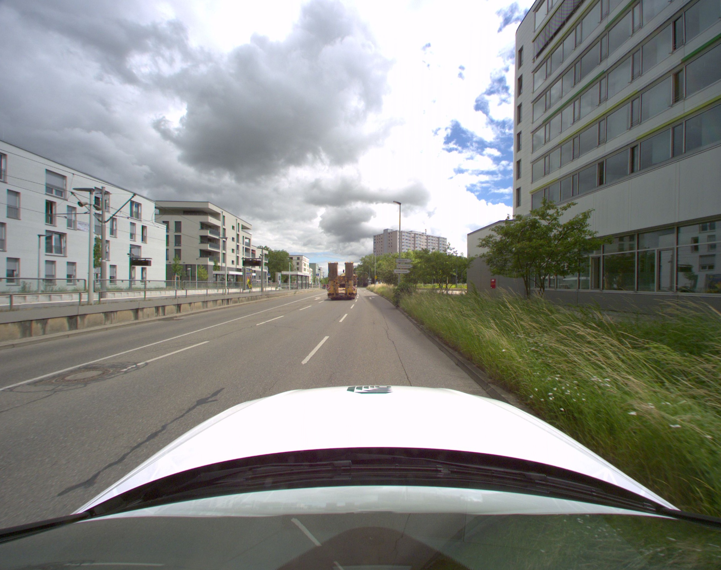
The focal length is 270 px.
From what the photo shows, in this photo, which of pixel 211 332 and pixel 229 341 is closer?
pixel 229 341

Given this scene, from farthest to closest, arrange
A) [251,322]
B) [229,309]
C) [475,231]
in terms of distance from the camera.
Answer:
1. [475,231]
2. [229,309]
3. [251,322]

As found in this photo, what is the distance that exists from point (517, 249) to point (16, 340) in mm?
14127

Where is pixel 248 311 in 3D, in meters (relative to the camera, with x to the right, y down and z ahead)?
(-6.78, 1.62, 15.65)

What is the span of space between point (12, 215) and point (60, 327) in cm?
2904

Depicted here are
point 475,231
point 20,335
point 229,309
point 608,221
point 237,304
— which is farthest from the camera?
point 475,231

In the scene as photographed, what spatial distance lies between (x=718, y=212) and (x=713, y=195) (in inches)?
23.0

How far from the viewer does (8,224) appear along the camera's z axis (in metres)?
24.1

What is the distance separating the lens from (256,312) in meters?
15.3

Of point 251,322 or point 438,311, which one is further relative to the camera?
point 251,322

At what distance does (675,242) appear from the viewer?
10.4 meters

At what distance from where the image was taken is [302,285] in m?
45.2

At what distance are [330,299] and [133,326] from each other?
16289mm

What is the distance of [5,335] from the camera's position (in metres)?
6.97

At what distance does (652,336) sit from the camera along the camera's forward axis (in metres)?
4.32

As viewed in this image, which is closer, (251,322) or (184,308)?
(251,322)

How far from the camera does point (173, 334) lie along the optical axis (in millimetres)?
8733

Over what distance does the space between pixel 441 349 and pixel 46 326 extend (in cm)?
1114

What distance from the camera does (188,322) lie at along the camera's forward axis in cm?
1146

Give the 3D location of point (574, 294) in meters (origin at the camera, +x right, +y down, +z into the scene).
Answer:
(11.72, 0.59, 15.14)

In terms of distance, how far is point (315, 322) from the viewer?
36.8 ft

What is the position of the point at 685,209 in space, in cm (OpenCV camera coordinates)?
(1149, -260, 969)

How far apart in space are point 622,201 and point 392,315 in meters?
11.3
